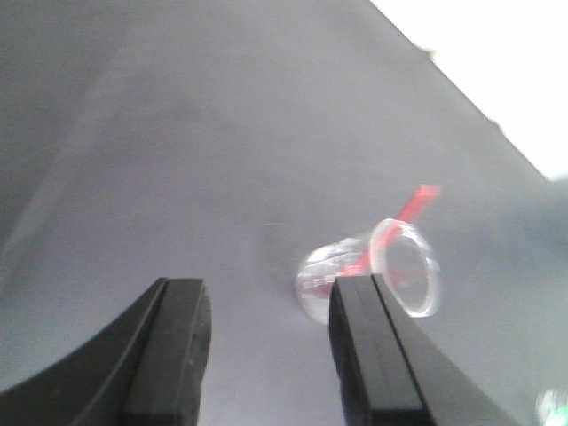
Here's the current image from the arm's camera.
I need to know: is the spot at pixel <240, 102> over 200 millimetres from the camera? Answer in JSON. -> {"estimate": true}
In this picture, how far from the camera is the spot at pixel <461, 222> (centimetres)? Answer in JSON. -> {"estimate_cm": 45.4}
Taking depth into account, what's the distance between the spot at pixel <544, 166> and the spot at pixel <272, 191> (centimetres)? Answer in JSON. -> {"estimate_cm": 51.6}
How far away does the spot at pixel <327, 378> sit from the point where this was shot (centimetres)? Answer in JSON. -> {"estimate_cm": 28.6}
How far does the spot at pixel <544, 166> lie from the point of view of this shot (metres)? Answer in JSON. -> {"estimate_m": 0.643}
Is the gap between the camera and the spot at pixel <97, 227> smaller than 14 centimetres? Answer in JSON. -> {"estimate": false}
